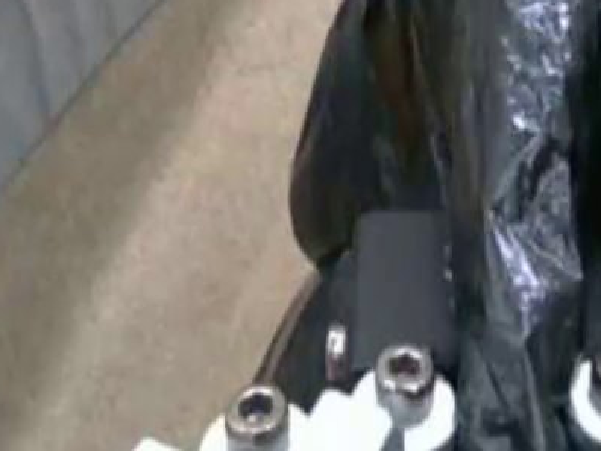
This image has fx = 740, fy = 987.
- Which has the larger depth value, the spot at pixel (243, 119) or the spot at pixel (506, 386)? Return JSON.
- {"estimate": "spot at pixel (243, 119)"}
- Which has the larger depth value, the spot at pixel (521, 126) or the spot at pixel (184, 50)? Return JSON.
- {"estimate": "spot at pixel (184, 50)"}
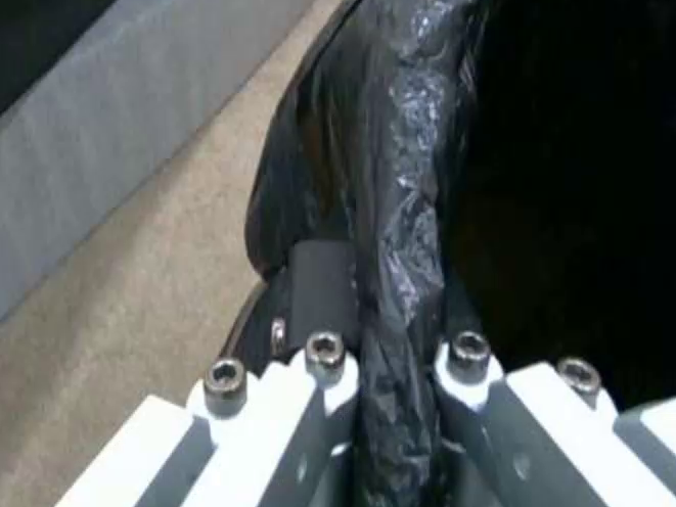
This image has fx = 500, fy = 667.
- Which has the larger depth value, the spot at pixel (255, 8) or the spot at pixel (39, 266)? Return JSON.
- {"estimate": "spot at pixel (255, 8)"}
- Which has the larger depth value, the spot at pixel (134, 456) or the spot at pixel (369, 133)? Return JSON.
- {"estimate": "spot at pixel (369, 133)"}
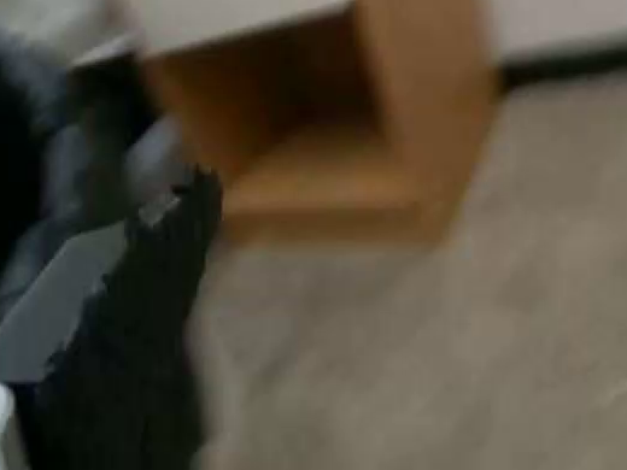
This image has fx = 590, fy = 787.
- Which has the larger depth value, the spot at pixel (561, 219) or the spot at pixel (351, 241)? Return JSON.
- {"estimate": "spot at pixel (351, 241)"}
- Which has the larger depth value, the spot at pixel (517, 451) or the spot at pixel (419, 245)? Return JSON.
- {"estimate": "spot at pixel (419, 245)"}
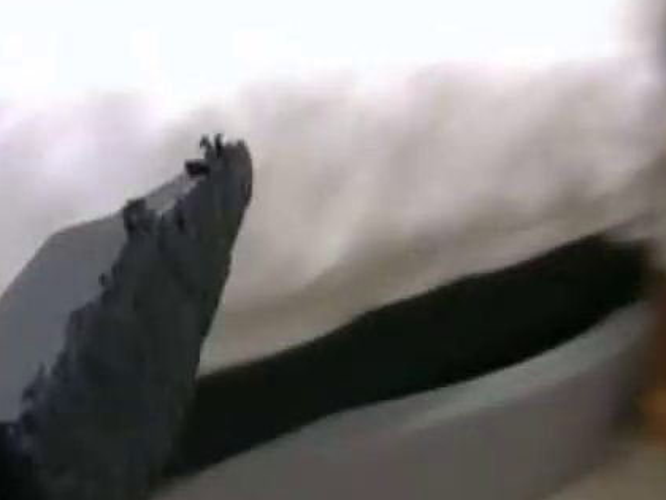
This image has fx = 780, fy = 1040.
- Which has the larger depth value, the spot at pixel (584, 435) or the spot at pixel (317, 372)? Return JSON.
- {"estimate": "spot at pixel (584, 435)"}
